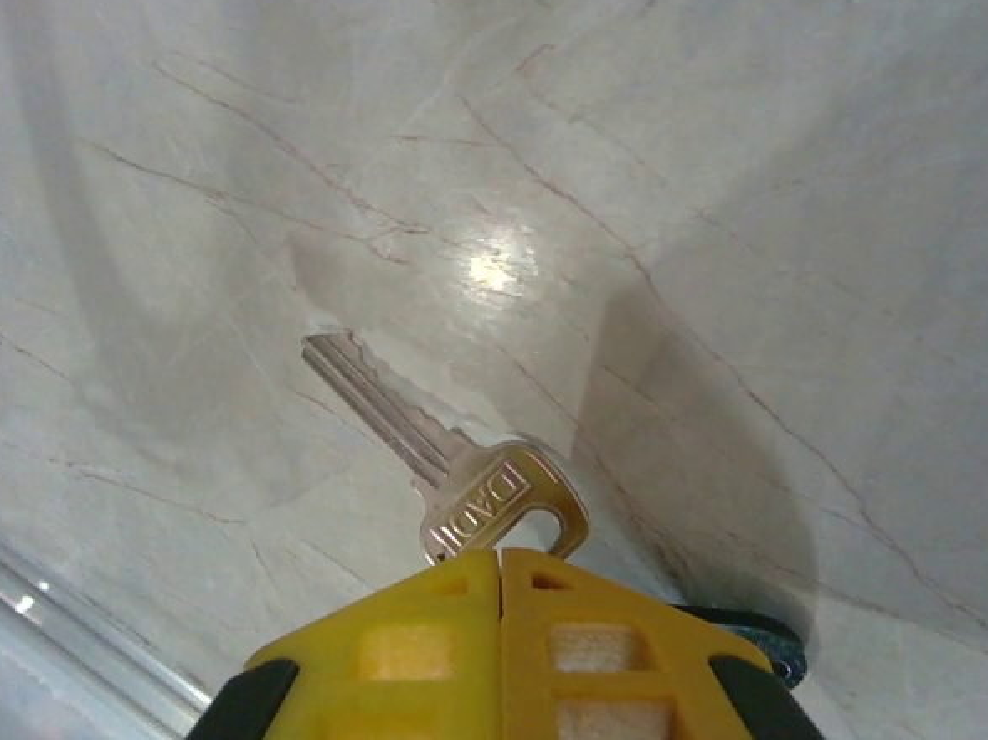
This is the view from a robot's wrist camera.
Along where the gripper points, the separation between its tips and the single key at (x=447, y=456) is 2.1 cm.
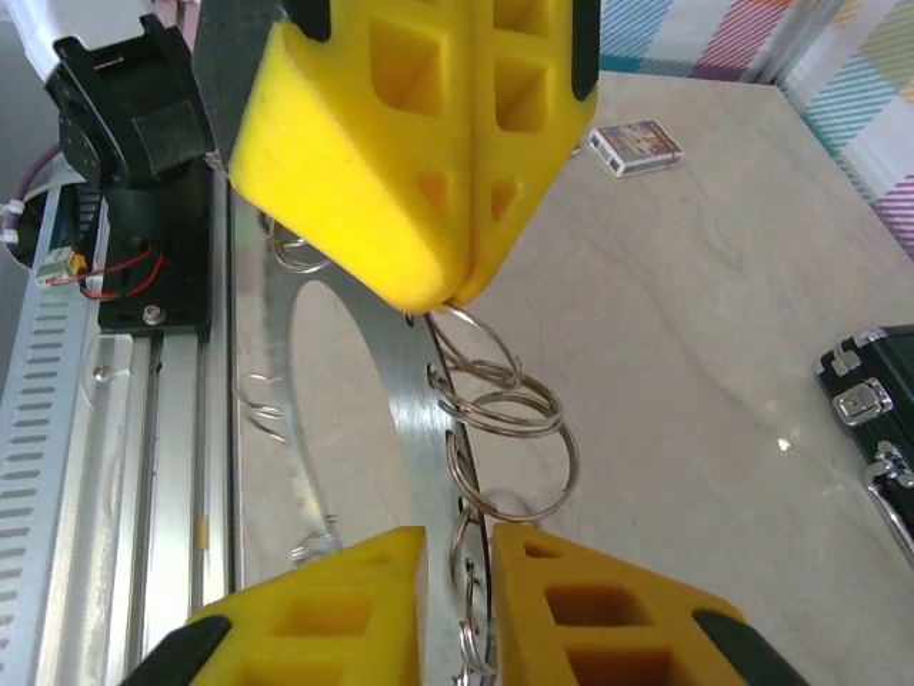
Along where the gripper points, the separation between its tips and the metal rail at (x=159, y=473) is 20.0 cm.
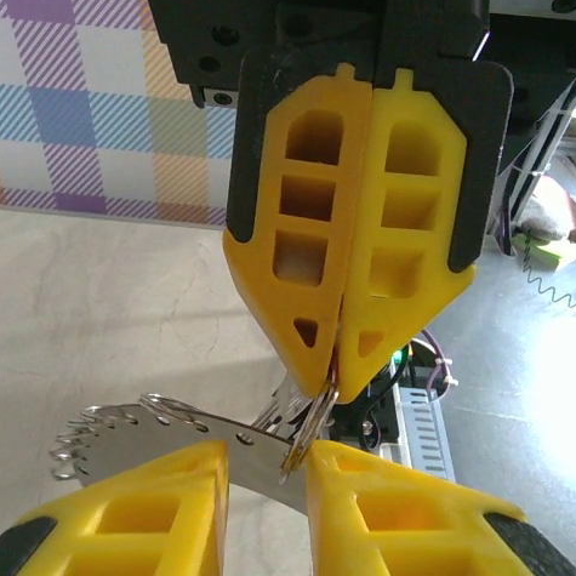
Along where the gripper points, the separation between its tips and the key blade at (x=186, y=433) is 1.6 cm.
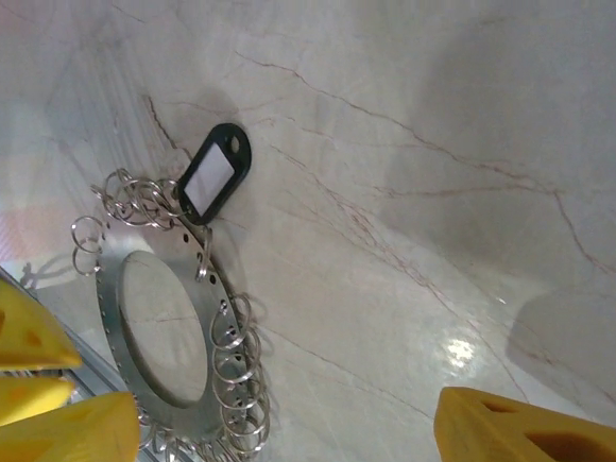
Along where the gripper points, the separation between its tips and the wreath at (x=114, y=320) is 14.7 cm.
